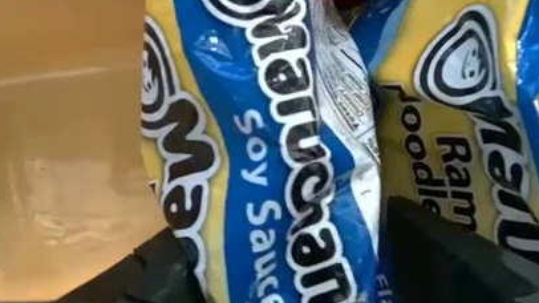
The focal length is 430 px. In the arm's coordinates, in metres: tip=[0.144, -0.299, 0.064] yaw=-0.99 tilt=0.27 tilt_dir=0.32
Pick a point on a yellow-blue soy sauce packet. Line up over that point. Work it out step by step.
Yellow-blue soy sauce packet: pixel (260, 129)
Going straight down, the gripper lands at: (309, 214)
Offset right in the image ≈ -0.014 m
Offset up in the image ≈ 0.024 m
Image right, in the arm's axes = (cos(yaw), sin(yaw)) = (cos(-0.99), sin(-0.99)) = (0.549, -0.836)
Image up, in the arm's axes = (-sin(yaw), cos(yaw)) = (0.836, 0.549)
Move = offset right × image right + offset up × image up = -0.014 × (0.549, -0.836) + 0.024 × (0.836, 0.549) = (0.012, 0.025) m
New position = tip + move = (0.144, -0.299) + (0.012, 0.025) = (0.156, -0.274) m
Distance to move = √(0.012² + 0.025²) = 0.028 m
Lined up before moving (within 0.02 m)? 0.028 ≥ 0.02, so no
